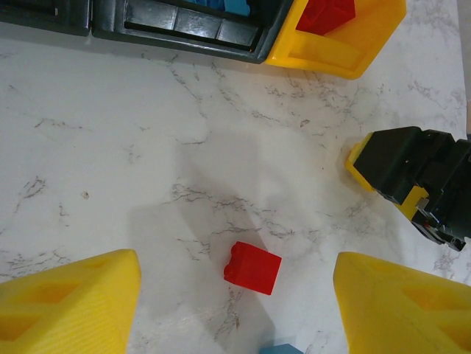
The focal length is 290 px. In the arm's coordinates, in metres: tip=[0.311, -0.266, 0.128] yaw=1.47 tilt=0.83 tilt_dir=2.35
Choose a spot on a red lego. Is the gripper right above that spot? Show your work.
Red lego: pixel (252, 267)
Where the gripper would land: (138, 232)
Error right in the picture ≈ 0.082 m
Error up in the picture ≈ -0.029 m
Picture right, in the arm's axes = (cos(yaw), sin(yaw)) = (cos(1.47), sin(1.47)) = (0.101, 0.995)
Picture up, in the arm's axes = (-sin(yaw), cos(yaw)) = (-0.995, 0.101)
Move = error right × picture right + error up × picture up = 0.082 × (0.101, 0.995) + (-0.029) × (-0.995, 0.101) = (0.037, 0.079) m
Target = tip + move = (0.311, -0.266) + (0.037, 0.079) = (0.348, -0.187) m
Distance to move = √(0.037² + 0.079²) = 0.087 m
Lined up (within 0.02 m)? 0.087 ≥ 0.02, so no
